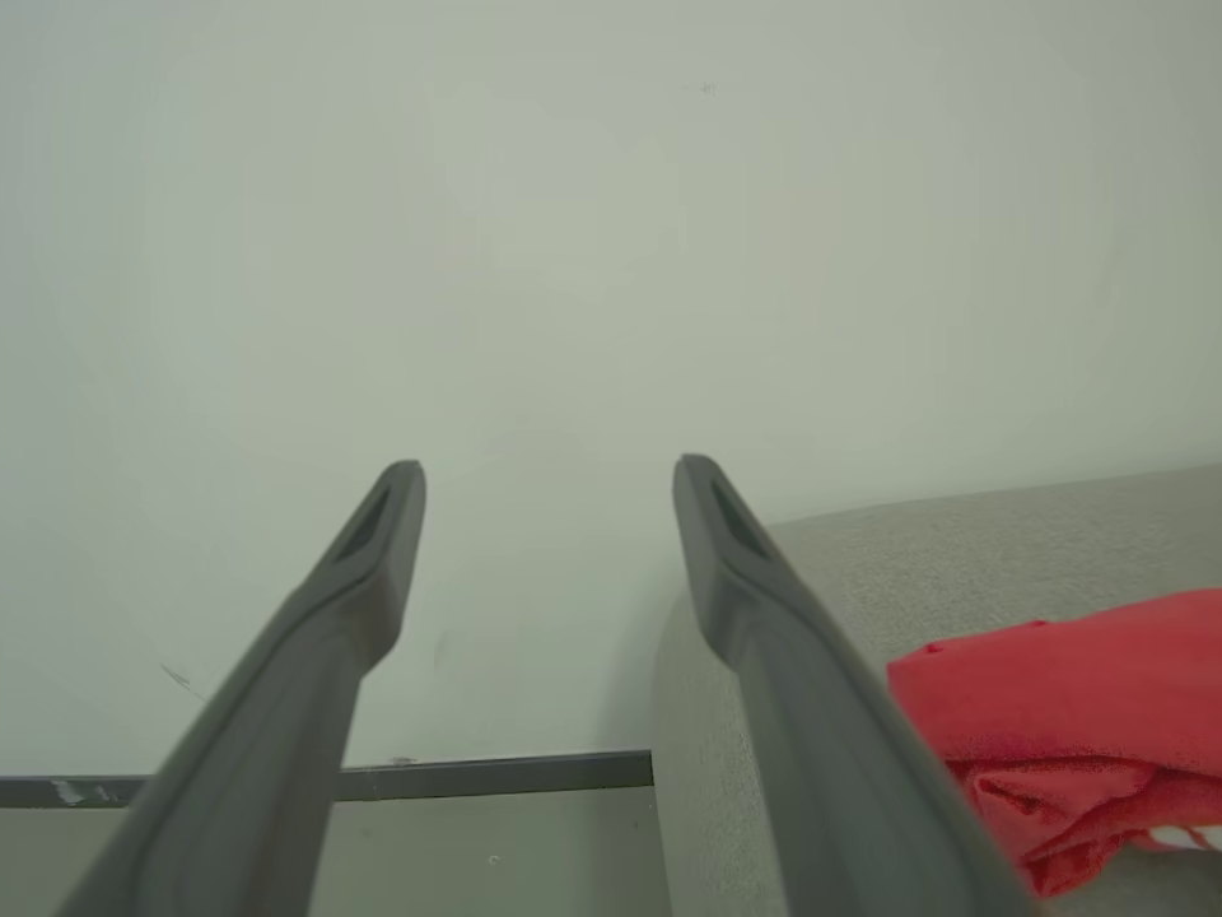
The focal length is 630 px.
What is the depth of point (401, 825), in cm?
60.2
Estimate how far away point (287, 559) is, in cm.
49.9
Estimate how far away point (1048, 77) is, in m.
0.33
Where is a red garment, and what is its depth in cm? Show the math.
Pixel: (1125, 699)
Edge pixels: (1103, 612), (1151, 847)
Size in the image = sqrt((1151 - 1103)**2 + (847 - 612)**2) = 240 px
Real size ~ 6.3 cm
Distance from the camera = focal length * real size / size in the image = 630 * 6.3 / 240 = 16.5 cm
